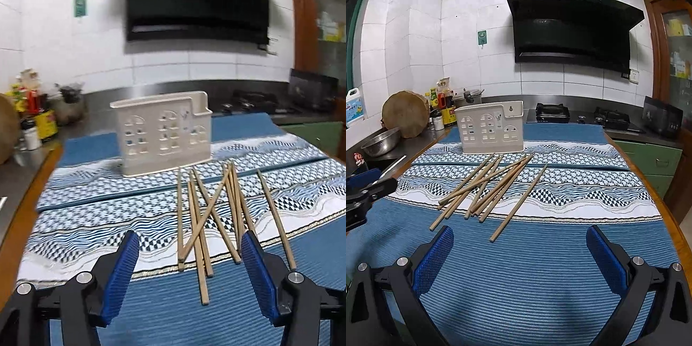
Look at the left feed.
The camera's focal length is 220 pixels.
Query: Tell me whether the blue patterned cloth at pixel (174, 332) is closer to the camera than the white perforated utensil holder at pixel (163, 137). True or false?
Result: true
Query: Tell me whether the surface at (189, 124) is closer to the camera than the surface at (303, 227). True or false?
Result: false
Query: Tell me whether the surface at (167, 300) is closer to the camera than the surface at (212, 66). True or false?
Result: true
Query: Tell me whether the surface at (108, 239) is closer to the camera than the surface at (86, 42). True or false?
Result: true
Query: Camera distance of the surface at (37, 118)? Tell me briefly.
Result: I'd say 72.2cm.
